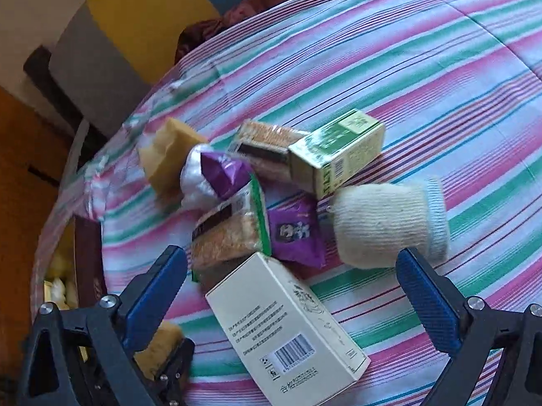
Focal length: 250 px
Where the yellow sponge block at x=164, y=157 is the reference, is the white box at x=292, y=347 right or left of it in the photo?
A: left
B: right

B

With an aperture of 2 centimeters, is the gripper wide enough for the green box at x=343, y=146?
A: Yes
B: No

B

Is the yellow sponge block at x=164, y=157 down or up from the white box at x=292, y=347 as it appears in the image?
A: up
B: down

A

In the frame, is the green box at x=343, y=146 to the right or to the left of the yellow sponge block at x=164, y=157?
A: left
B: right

B

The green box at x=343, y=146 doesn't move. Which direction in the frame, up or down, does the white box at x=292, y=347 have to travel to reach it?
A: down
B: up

B

